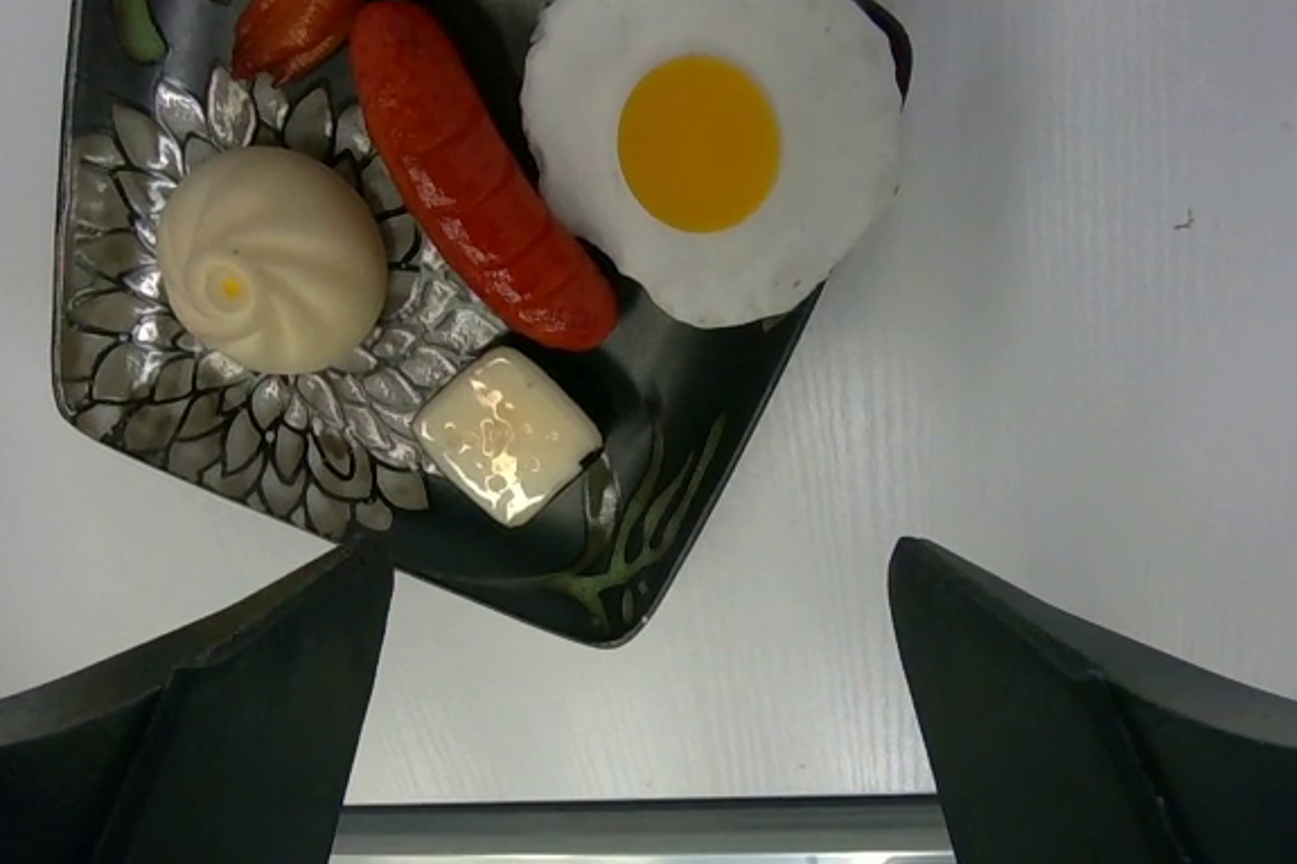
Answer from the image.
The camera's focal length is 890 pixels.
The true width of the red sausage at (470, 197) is 0.03 meters.
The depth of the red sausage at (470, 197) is 0.21 meters.
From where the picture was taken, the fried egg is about 0.20 meters away.
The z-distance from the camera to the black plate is 0.27 meters.
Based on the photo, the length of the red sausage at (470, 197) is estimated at 0.09 meters.
